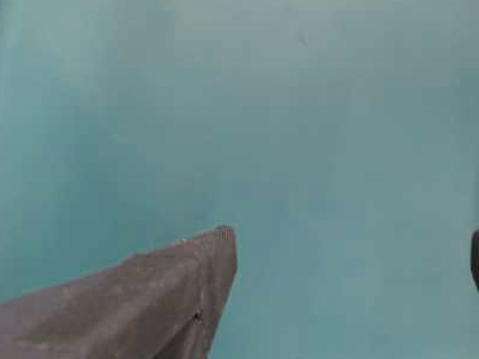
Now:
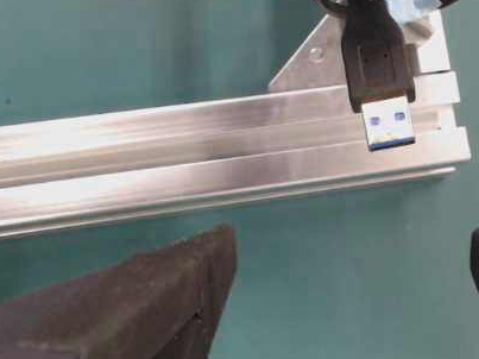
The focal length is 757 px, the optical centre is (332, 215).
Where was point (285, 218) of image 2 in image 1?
out of view
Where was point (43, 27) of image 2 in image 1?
[340, 294]
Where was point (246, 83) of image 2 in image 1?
out of view
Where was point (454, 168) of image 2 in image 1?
out of view
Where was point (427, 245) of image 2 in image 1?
out of view
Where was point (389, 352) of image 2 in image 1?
out of view
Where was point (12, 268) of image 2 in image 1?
out of view
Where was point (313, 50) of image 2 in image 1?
out of view
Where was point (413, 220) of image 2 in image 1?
out of view
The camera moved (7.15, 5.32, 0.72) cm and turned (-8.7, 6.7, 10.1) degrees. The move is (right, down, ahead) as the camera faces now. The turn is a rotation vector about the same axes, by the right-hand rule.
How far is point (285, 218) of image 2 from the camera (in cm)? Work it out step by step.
In image 1: out of view, so can't triangulate
Estimated depth: about 25.9 cm
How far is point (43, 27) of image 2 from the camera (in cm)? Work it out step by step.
In image 1: (340, 294)
Lens distortion: small
Without the rotation = (340, 294) rotated by (8.7, -6.7, -10.1) degrees = (255, 185)
Shift in x = 255 - 43 = 212 px
Pixels from centre = 255 - 332 = -77 px
Depth = (focal length * move right - pixels from centre * move ahead) / shift = (757 * 7.15 - (-77) * 0.72) / 212 = (5412.55 - (-55.44)) / 212 = 5467.99 / 212 = 25.8 cm
